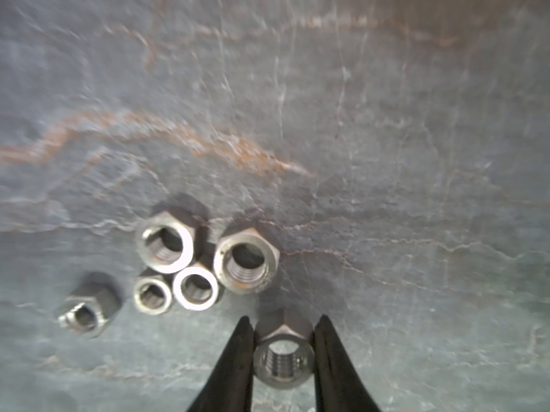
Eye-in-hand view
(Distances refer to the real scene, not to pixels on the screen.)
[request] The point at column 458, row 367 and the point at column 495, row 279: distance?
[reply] It comes to 4 centimetres.
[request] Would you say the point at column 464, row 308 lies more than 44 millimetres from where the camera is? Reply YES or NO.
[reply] YES
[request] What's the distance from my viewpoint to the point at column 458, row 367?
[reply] 11 centimetres from the camera.
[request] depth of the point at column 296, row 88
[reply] It's 8 centimetres away.
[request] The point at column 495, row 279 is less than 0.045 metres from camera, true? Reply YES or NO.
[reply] NO
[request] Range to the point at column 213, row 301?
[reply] The point at column 213, row 301 sits about 10 centimetres away.
